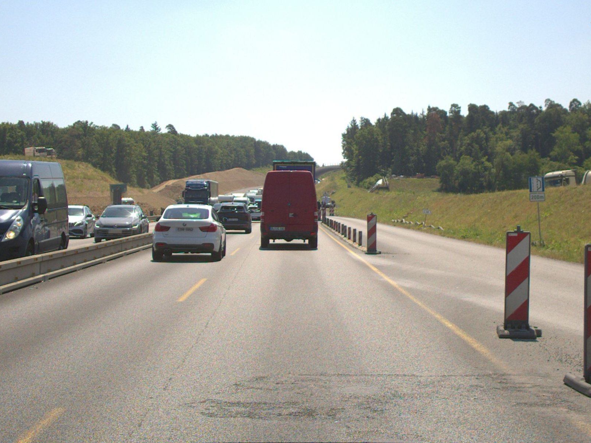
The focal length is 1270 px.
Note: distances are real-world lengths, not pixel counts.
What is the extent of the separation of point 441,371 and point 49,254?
16.8 m

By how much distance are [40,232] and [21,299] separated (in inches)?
282

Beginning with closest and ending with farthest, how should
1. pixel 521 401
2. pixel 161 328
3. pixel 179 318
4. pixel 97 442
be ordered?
pixel 97 442, pixel 521 401, pixel 161 328, pixel 179 318

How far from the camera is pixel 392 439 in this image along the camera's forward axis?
8291 mm

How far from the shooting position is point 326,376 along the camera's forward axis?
1118cm

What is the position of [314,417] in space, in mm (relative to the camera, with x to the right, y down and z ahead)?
(135, 1410, 9162)

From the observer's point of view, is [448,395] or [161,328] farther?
[161,328]

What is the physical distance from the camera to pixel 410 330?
1532 cm

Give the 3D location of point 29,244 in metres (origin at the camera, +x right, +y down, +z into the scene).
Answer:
(-5.51, 0.48, 26.21)

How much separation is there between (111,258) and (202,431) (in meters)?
23.3

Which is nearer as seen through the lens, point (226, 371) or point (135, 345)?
point (226, 371)

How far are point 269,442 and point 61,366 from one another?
13.8ft

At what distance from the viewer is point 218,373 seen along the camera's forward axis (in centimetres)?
1138

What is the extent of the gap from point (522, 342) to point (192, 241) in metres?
18.5

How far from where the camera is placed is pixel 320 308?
62.0ft

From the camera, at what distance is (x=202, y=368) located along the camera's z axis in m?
11.9

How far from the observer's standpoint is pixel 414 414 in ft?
30.5

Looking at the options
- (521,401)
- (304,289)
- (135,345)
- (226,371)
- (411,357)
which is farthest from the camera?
(304,289)

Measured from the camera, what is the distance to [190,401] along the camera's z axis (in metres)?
9.84

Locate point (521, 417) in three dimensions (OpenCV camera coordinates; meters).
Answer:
(1.65, 1.43, 9.28)

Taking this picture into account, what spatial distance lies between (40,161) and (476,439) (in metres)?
21.3

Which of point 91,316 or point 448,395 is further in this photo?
point 91,316

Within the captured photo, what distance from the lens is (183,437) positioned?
8.16 metres
